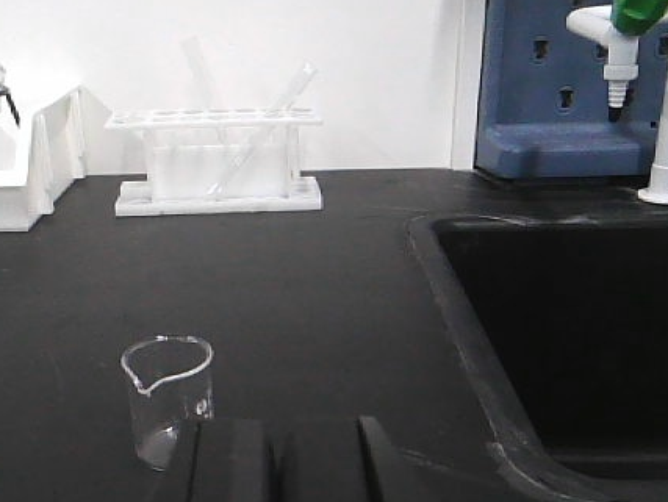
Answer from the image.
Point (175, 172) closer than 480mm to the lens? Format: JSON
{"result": false}
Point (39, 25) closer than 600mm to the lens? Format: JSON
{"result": false}
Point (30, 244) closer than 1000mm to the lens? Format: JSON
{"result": true}
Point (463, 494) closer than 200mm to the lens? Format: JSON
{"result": false}
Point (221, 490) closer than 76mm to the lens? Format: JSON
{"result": false}
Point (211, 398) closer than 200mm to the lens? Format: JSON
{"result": false}
